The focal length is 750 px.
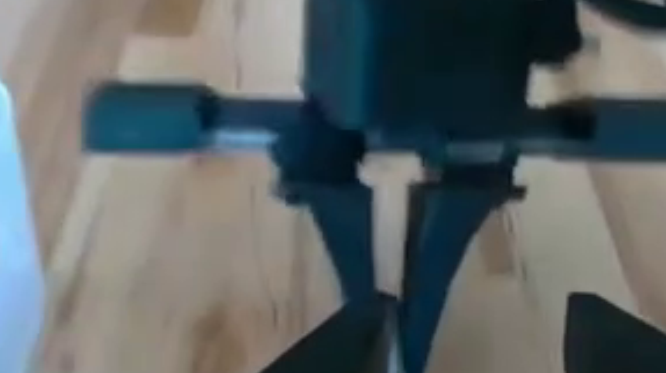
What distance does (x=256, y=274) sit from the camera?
0.29m

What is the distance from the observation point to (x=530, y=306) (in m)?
0.28

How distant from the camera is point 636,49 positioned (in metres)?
0.41

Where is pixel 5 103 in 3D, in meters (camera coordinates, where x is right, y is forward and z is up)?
(-0.094, 0.230, 0.024)

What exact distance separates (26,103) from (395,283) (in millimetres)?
198

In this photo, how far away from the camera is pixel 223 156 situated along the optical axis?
33.9 cm

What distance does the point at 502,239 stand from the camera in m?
0.30

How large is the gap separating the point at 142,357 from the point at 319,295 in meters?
0.07

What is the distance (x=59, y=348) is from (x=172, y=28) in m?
0.20

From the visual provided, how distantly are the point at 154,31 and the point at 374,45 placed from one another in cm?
25.2

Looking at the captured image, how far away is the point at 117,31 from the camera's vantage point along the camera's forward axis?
1.355ft

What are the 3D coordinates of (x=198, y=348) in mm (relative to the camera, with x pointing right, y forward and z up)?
(-45, 265, -56)

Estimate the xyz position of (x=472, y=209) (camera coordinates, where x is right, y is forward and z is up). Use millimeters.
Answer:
(42, 220, -7)

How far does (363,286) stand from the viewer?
0.746 feet

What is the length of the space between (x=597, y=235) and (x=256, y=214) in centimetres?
14.2

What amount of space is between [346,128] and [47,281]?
0.15 m

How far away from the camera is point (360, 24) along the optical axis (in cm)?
18.8

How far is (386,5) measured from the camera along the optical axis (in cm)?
18.6
